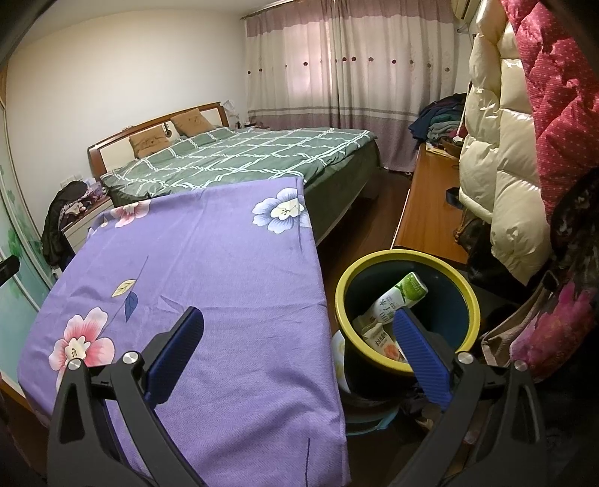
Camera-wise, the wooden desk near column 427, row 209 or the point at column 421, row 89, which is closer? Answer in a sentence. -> From the camera's viewpoint, the closer of the wooden desk near column 427, row 209 and the point at column 421, row 89 is the wooden desk near column 427, row 209.
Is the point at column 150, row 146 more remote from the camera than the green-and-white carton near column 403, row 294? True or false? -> true
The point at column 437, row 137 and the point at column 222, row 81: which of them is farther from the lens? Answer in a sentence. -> From the camera's viewpoint, the farther of the point at column 437, row 137 and the point at column 222, row 81 is the point at column 222, row 81.
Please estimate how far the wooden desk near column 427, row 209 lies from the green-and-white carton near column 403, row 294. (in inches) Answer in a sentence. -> The Euclidean distance from the wooden desk near column 427, row 209 to the green-and-white carton near column 403, row 294 measures 21.2in.
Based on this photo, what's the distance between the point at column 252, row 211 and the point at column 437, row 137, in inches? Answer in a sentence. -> A straight line from the point at column 252, row 211 to the point at column 437, row 137 would be 74.1in long.
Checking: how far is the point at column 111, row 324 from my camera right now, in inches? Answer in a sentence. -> In camera coordinates, the point at column 111, row 324 has a depth of 9.1in.
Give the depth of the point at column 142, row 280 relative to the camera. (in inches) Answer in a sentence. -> Along the camera's viewing axis, the point at column 142, row 280 is 12.0in out.
